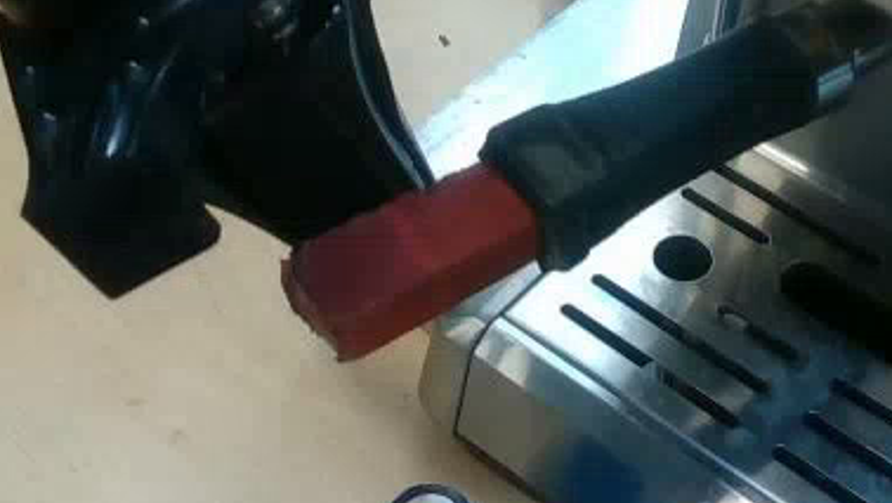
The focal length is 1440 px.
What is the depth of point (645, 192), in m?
0.290
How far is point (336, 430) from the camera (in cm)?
48.2
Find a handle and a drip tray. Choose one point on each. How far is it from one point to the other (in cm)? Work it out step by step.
Handle: at (673, 128), depth ≈ 29.1 cm
Drip tray: at (883, 412), depth ≈ 42.3 cm
Difference across the image ≈ 10.0 cm
Depth difference = 42.3 - 29.1 = 13.2 cm
Distance = √(difference across the image² + depth difference²) = √(10.0² + 13.2²) = 16.6 cm
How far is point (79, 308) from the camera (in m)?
0.513
